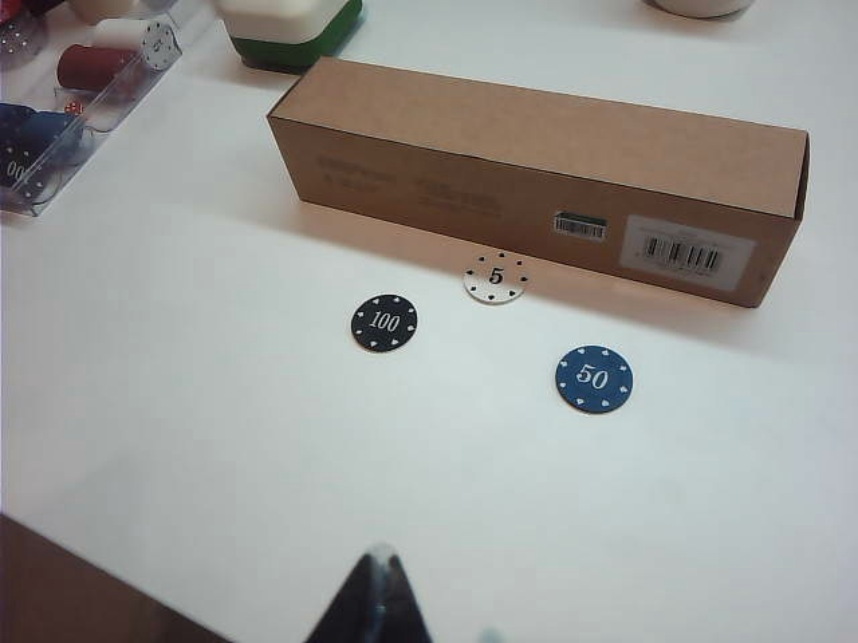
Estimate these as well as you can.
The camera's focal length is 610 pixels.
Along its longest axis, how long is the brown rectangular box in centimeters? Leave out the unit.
29
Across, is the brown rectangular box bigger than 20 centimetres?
No
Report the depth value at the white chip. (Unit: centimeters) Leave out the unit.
36
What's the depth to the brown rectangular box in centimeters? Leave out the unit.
32
